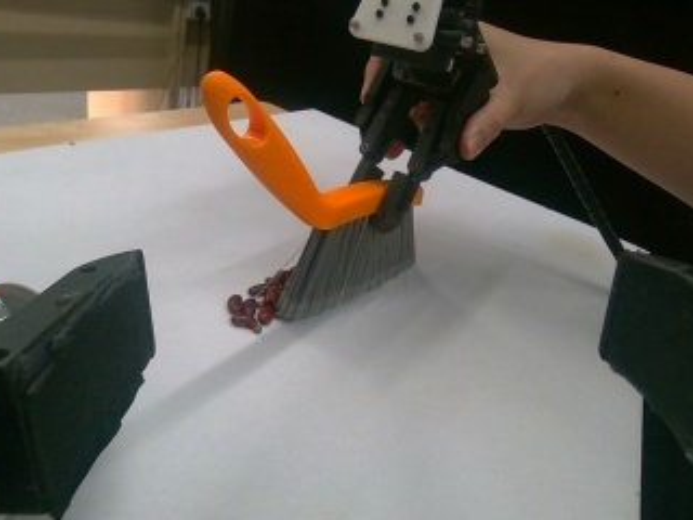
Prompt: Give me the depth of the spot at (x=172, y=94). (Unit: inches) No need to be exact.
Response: 71 in

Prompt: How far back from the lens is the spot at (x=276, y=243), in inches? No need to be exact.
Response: 14 in

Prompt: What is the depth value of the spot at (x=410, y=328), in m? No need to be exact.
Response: 0.32 m

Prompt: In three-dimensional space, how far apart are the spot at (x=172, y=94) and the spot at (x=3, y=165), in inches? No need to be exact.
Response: 63 in

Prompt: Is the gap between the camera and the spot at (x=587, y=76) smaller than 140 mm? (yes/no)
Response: no

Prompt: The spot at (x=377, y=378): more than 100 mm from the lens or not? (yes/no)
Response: yes

